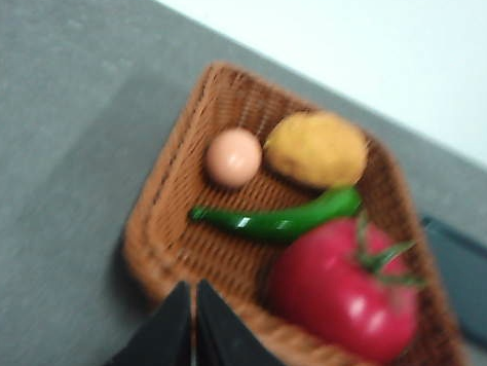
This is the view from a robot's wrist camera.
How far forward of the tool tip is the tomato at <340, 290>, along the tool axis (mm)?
The forward offset of the tomato at <340, 290> from the gripper's fingertips along the tool axis is 98 mm.

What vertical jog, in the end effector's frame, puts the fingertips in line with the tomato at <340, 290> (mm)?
The up/down offset of the tomato at <340, 290> from the tool axis, in the tool frame, is 63 mm down.

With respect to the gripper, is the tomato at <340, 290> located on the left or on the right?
Measured against the claw, the tomato at <340, 290> lies right.

